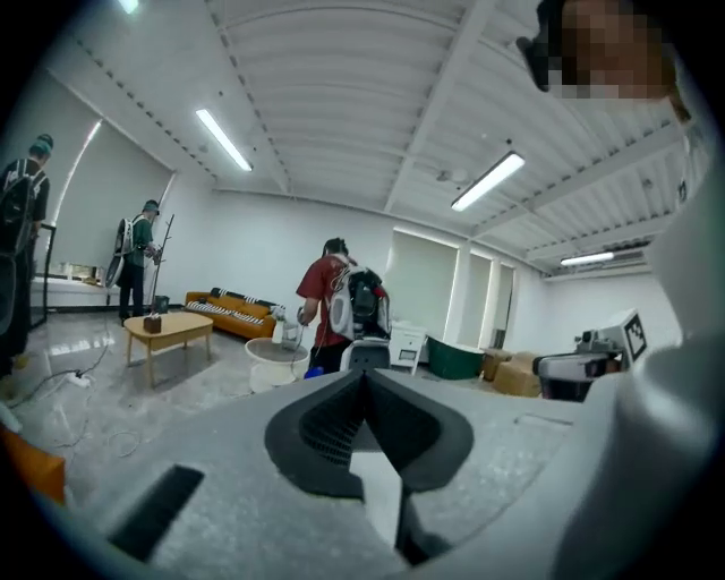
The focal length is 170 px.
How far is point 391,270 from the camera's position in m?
3.284

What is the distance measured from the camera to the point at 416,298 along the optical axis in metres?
3.339

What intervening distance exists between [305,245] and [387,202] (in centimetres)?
168.0

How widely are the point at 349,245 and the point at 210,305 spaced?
278.3 cm

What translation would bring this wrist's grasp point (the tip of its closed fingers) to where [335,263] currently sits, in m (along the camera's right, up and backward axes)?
(-0.161, 0.182, -0.838)

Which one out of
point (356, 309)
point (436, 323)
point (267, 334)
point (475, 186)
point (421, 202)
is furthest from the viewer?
point (436, 323)

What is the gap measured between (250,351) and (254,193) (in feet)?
10.823

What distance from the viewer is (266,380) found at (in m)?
1.322

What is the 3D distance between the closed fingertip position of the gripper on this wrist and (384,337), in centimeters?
83.3

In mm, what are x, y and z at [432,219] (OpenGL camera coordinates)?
(1369, 1334, -3136)

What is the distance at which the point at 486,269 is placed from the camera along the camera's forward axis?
11.768ft

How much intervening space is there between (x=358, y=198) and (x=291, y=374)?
9.846 feet

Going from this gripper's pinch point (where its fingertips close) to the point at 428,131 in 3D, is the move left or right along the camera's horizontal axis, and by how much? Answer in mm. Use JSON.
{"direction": "right", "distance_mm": 692}

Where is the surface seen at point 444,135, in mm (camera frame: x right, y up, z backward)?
(871, 1619, -1372)

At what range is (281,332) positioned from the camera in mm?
1656

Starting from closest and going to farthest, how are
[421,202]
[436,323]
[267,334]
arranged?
[267,334]
[421,202]
[436,323]

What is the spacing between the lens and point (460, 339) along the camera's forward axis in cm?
340.9

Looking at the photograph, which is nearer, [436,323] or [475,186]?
[475,186]

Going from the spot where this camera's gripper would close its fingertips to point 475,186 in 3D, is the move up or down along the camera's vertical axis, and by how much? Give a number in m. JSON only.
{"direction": "up", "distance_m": 1.240}

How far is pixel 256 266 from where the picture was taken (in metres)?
2.937

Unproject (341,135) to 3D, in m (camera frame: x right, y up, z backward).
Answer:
(-0.260, 1.821, -1.657)

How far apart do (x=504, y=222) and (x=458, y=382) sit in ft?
9.518

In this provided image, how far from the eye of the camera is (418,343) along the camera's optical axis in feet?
8.645

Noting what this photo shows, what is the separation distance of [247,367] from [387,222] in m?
3.326

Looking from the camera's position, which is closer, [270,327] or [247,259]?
[270,327]

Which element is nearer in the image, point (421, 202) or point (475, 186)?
point (475, 186)

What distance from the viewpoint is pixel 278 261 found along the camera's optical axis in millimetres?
2993
